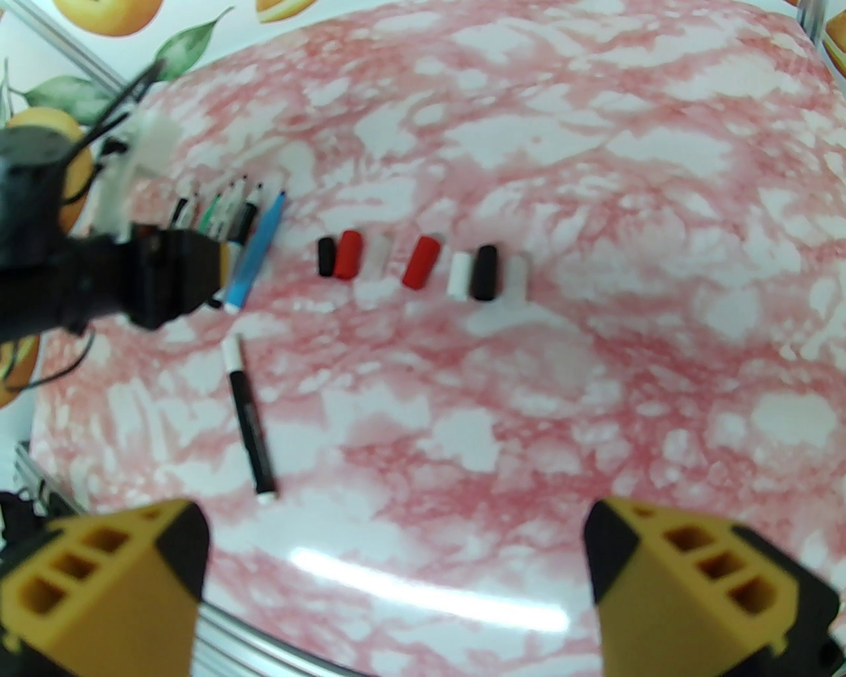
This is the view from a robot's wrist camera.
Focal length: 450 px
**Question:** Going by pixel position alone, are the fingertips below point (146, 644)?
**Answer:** No.

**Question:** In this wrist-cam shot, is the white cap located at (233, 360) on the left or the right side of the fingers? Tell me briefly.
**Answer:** Left, no doubt.

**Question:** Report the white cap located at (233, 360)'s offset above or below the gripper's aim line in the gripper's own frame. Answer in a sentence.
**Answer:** You'd move 10.8 cm down.

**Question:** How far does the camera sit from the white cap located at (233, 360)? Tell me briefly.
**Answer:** Looks like 35.2 cm.

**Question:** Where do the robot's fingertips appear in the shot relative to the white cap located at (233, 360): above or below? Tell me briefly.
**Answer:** In the shot, the robot's fingertips are below the white cap located at (233, 360).

